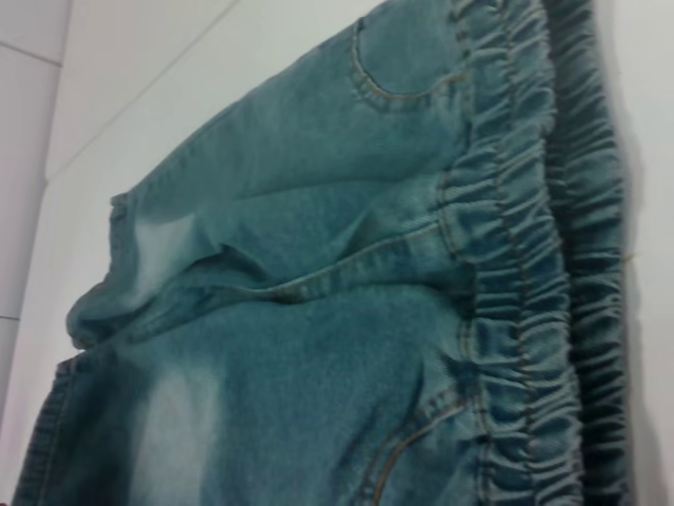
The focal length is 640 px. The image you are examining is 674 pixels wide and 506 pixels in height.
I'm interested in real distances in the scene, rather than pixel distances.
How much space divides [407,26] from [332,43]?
6.2 centimetres

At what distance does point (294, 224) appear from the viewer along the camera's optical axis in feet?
1.12

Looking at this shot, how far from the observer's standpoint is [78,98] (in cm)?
86.1

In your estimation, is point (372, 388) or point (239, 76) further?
point (239, 76)

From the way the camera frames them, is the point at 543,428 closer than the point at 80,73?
Yes

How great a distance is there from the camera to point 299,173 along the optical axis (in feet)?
1.25

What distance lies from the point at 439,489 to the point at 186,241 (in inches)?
9.38

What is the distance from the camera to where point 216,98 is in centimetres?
51.8

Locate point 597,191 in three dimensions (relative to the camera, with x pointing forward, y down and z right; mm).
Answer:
(235, -23, 93)

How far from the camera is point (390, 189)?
0.950 ft

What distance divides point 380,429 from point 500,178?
0.408 feet

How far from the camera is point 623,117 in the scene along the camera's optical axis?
0.779ft

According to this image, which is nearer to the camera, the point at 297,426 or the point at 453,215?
the point at 453,215

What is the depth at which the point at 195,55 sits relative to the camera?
57.1cm

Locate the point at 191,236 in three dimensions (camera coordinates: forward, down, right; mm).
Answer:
(416, -12, -99)

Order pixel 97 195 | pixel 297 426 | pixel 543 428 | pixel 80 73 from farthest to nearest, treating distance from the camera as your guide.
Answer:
pixel 80 73 > pixel 97 195 > pixel 297 426 > pixel 543 428

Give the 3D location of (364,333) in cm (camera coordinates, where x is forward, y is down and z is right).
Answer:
(30.4, 3.8, 1.0)

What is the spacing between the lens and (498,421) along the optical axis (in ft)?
0.79

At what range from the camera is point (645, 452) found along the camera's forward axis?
0.682ft

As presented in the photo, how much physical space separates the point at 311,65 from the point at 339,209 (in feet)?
0.36

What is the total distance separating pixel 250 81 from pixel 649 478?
0.38 metres

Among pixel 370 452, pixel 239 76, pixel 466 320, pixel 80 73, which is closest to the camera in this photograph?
pixel 466 320

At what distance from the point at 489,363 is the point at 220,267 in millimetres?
206
